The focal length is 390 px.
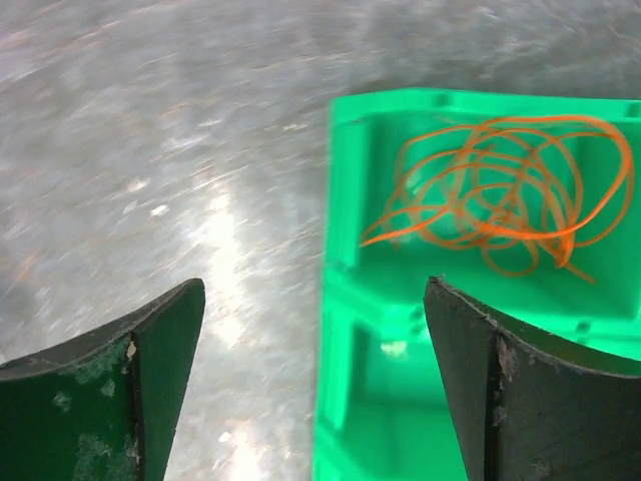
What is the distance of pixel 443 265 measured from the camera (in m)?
0.273

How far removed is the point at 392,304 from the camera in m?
0.215

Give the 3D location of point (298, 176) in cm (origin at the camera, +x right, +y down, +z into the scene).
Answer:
(-1.4, -4.6, 28.2)

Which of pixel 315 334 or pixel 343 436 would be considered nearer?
pixel 343 436

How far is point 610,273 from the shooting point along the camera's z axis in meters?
0.224

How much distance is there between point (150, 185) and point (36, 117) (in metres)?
0.098

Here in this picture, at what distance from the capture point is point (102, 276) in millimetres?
314

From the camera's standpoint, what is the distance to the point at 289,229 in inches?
11.48

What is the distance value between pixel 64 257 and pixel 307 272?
0.649 ft

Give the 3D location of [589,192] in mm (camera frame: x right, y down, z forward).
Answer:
(176, -31, 251)

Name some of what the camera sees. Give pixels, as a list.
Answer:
- orange cable (501, 190)

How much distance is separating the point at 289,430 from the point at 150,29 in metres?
0.327

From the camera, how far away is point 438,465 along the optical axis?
0.259 meters

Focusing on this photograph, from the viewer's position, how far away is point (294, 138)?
0.905 ft

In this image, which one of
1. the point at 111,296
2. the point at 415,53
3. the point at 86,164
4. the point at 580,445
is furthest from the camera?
the point at 111,296

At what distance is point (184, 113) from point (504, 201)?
233mm

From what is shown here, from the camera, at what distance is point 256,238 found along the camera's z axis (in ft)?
0.970

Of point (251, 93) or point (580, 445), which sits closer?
point (580, 445)
